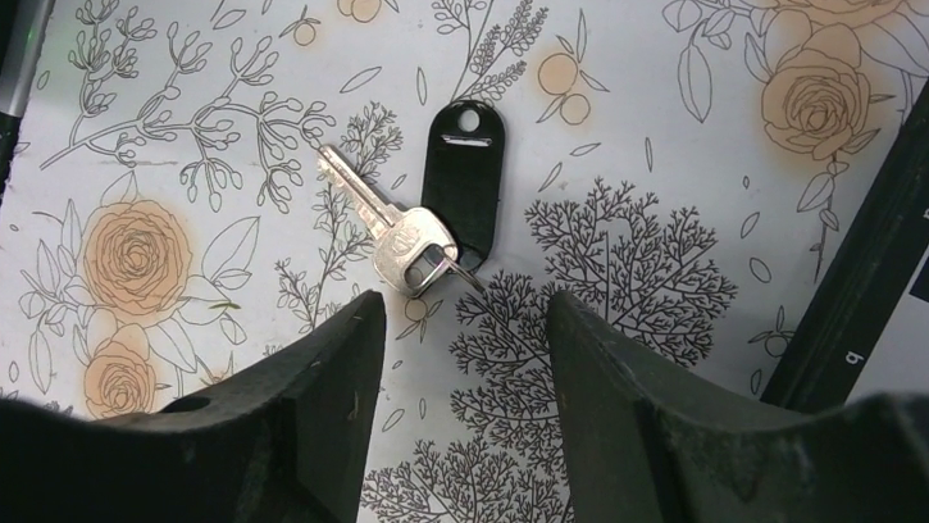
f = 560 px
**The black tag at (464, 157): how wide?**
About 2.1 centimetres.

**What would a ruler say the black tag at (464, 157) is, lengthwise?**
About 3.9 centimetres.

**i need the depth for the key at (408, 231)**
About 15.8 centimetres.

